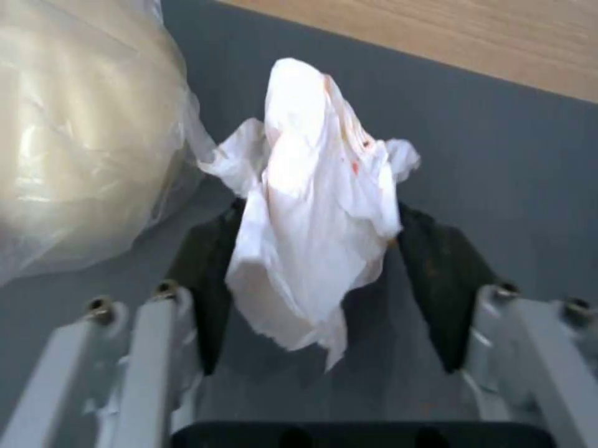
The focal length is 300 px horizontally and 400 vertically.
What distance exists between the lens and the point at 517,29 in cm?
19.0

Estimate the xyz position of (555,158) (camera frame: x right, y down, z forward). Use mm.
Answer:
(132, -26, 156)

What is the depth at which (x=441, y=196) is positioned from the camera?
141 millimetres

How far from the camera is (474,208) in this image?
0.138m

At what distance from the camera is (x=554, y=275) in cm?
13.3

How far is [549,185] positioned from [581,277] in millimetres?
35

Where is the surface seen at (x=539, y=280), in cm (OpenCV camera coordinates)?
(10.4, 1.8, 13.2)

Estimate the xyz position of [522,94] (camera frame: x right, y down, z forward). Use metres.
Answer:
(0.125, -0.055, 0.169)

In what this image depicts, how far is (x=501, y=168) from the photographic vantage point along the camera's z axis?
0.486 ft

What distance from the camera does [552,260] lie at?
13.6 cm

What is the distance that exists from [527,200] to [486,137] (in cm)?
3.0

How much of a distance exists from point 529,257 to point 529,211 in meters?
0.019

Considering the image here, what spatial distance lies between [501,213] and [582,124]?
80 mm

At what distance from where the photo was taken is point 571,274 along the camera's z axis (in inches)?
5.33

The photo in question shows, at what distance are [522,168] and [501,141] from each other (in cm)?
1.4

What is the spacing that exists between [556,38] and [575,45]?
13mm

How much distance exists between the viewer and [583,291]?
13.4 cm

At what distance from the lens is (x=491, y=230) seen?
0.136 m
